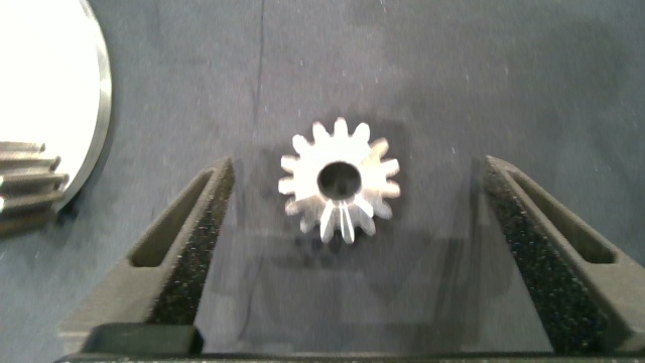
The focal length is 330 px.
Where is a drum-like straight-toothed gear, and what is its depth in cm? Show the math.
Pixel: (339, 186)
Endpoints: (337, 227), (342, 118)
Apparent size = sqrt((342 - 337)^2 + (227 - 118)^2) = 109 px
Actual size: about 3.8 cm
Distance = focal length * actual size / apparent size = 330 * 3.8 / 109 = 11.5 cm
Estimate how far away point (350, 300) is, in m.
0.144
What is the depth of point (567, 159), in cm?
13.4
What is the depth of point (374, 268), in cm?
14.2
